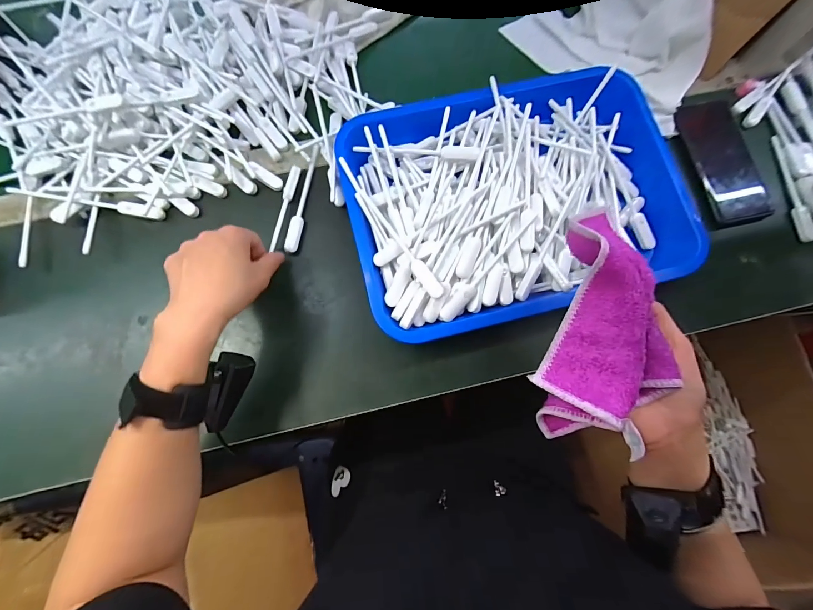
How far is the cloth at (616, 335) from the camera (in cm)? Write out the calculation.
Endpoints: (606, 212), (549, 439)
Physical size: about 17.9 cm
Size in pixels = sqrt((606 - 549)^2 + (439 - 212)^2) = 234 px
Focal length: about 350 px
Depth = focal length * physical size / size in pixels = 350 * 17.9 / 234 = 26.8 cm
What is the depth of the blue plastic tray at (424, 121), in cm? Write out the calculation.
Endpoints: (353, 238), (675, 158)
Physical size: about 37.8 cm
Size in pixels = sqrt((675 - 353)^2 + (238 - 158)^2) = 332 px
Depth = focal length * physical size / size in pixels = 350 * 37.8 / 332 = 39.8 cm
